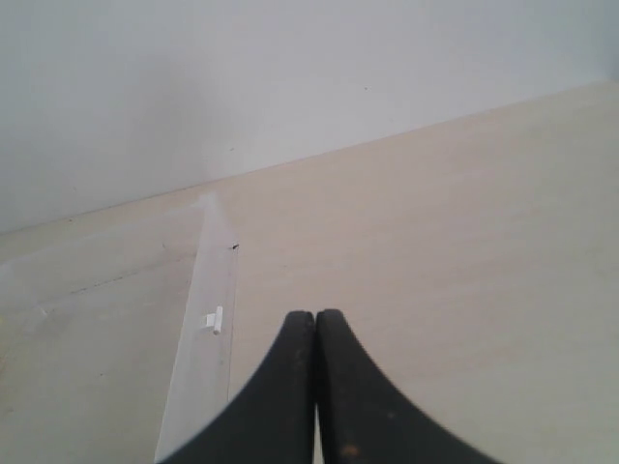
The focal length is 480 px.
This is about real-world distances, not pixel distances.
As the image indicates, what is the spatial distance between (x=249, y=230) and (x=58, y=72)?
0.323m

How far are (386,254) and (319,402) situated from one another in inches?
14.10

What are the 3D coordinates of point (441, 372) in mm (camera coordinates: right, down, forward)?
(92, 110, 330)

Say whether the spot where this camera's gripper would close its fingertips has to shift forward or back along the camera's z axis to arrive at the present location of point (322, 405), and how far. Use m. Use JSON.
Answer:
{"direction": "back", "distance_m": 0.021}

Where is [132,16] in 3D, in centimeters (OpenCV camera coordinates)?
(-21.2, -23.6, 57.8)

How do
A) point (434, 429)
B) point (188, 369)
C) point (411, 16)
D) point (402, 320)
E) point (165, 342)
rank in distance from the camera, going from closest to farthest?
point (434, 429) → point (188, 369) → point (402, 320) → point (165, 342) → point (411, 16)

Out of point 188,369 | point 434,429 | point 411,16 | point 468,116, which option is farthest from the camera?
point 468,116

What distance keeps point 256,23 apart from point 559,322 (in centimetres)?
46.5

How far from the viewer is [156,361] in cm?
41.5

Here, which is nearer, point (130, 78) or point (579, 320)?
point (579, 320)

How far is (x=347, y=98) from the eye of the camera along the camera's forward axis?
656mm

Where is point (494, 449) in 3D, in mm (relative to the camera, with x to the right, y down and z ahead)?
(108, 136, 278)

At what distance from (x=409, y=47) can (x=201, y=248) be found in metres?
0.386

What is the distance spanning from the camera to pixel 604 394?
28.9 cm

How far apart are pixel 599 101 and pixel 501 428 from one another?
503mm

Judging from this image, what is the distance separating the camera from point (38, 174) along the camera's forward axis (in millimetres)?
705

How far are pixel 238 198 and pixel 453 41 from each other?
0.347 m

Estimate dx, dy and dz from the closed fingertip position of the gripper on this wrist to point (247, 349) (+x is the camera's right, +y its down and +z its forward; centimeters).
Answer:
(-5.2, 8.0, 27.6)

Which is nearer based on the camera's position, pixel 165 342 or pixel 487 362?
pixel 487 362

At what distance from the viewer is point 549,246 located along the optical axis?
0.409 metres

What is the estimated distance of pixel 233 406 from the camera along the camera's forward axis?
0.076 meters

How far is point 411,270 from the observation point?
427mm

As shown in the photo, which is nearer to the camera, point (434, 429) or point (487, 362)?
point (434, 429)

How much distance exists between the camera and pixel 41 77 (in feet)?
2.026

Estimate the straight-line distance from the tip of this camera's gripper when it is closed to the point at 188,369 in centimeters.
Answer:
22.5

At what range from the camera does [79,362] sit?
0.439 meters

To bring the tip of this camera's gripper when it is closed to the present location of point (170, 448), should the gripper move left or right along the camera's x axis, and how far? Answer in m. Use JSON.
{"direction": "left", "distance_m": 0.078}
